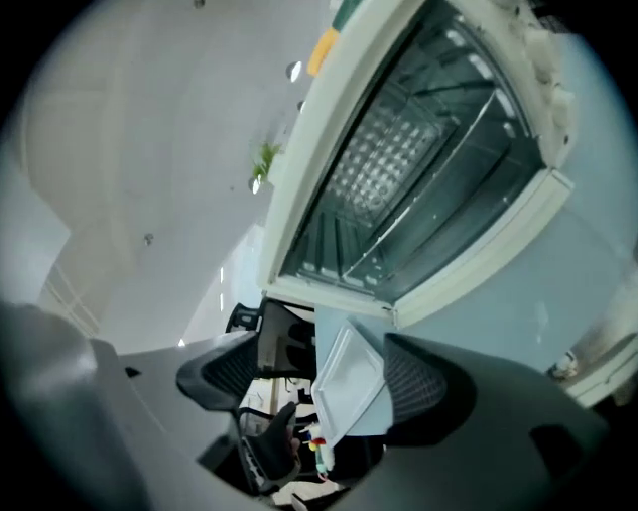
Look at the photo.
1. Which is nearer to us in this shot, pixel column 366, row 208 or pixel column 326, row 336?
Pixel column 366, row 208.
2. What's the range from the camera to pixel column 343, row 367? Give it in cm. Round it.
37 centimetres.
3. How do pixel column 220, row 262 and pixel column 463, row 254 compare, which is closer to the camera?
Pixel column 463, row 254.
